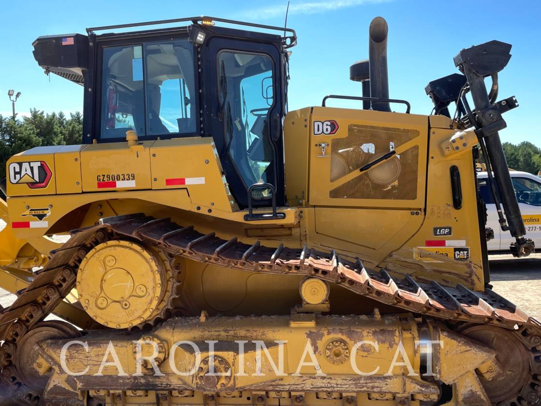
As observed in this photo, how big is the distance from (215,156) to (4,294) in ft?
22.6

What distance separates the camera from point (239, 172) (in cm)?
440

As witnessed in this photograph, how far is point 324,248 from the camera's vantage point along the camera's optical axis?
4312 millimetres

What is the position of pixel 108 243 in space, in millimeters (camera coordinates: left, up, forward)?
(1193, -301, 3631)

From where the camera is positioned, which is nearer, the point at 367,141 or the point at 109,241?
the point at 109,241

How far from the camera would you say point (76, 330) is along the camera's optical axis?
13.0 ft

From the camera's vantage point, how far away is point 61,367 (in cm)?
380

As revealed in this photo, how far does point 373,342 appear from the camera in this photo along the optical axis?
11.9 ft

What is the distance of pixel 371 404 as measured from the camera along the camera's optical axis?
3.73 metres

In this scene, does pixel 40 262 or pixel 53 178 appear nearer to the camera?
pixel 53 178

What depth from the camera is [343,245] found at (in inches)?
172

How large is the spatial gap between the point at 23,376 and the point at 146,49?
2933 millimetres

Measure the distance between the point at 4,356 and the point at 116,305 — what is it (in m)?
1.24

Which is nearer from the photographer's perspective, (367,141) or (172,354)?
(172,354)

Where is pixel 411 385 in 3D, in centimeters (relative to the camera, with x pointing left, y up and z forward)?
(-100, -129, 359)

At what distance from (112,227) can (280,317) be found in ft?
4.61

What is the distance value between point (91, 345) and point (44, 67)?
2.41 meters

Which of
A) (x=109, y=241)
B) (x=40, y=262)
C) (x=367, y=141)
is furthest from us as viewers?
(x=40, y=262)

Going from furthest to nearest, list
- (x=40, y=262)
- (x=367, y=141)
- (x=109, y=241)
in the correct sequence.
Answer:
(x=40, y=262) > (x=367, y=141) > (x=109, y=241)

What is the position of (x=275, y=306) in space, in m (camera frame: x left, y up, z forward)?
(-0.04, -0.87, 4.24)

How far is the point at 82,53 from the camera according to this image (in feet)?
14.1

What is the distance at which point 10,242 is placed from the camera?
522 centimetres

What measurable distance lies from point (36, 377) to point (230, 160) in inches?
95.7
